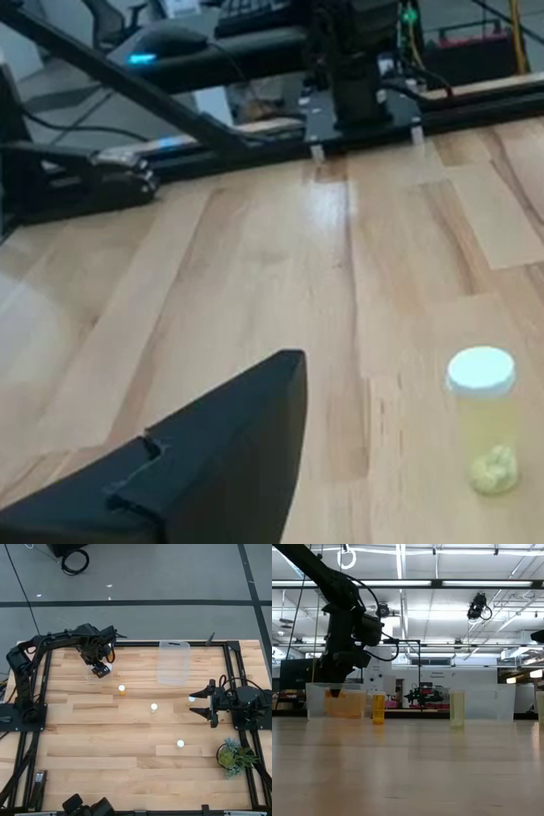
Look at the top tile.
The surface at [60, 495] and the surface at [493, 126] differ in depth, and the closer of them is the surface at [60, 495].
Comparing the surface at [248, 170] and the surface at [153, 264], the smaller distance from the camera belongs to the surface at [153, 264].
The estimated depth of the surface at [211, 126] from the camera is 75.6cm.
